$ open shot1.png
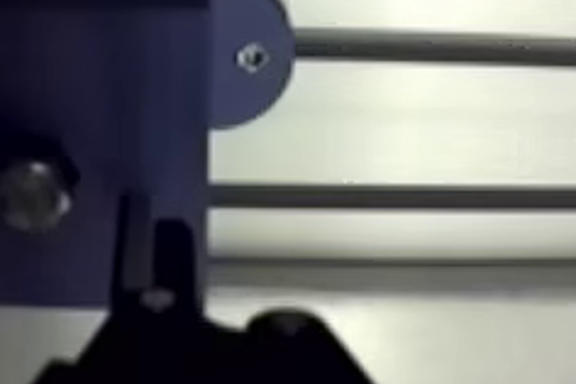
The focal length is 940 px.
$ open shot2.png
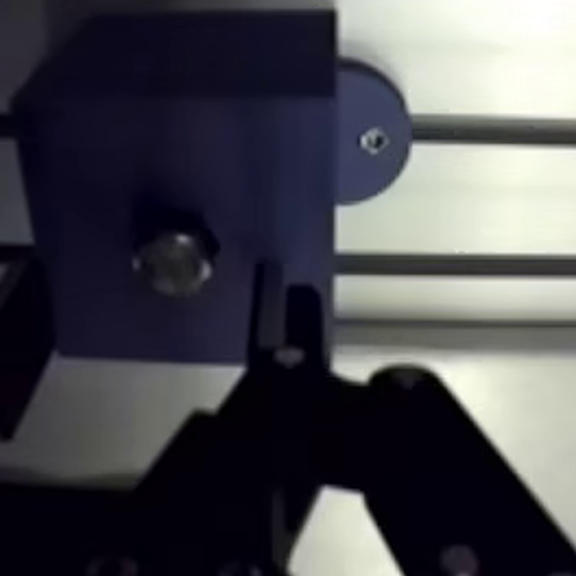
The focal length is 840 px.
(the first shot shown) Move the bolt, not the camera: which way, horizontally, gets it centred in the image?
Right
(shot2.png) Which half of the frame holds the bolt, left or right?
Left
